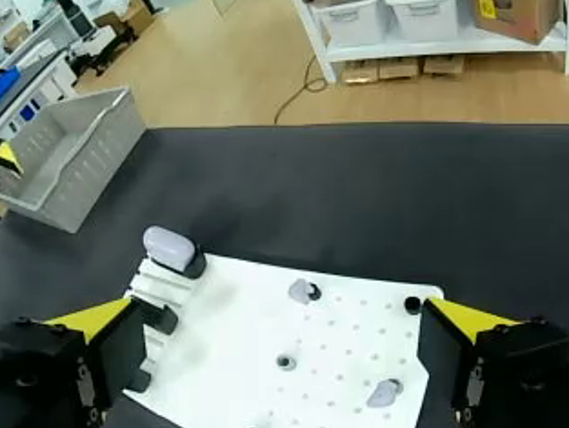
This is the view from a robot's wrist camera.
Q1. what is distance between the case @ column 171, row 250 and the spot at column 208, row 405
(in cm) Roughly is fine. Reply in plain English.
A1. A string stretched from the case @ column 171, row 250 to the spot at column 208, row 405 would measure 13 cm.

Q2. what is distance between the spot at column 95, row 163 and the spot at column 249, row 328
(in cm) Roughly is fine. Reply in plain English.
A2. A string stretched from the spot at column 95, row 163 to the spot at column 249, row 328 would measure 36 cm.

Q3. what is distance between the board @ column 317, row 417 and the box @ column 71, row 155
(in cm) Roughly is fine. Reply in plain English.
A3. A string stretched from the board @ column 317, row 417 to the box @ column 71, row 155 would measure 44 cm.

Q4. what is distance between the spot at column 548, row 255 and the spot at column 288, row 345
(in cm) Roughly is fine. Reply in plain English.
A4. A string stretched from the spot at column 548, row 255 to the spot at column 288, row 345 would measure 21 cm.

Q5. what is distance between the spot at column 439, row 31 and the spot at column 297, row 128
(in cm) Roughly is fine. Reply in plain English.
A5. A string stretched from the spot at column 439, row 31 to the spot at column 297, row 128 would measure 126 cm.

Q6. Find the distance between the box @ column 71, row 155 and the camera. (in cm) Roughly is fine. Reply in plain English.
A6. From the look of it, the box @ column 71, row 155 is 46 cm from the camera.

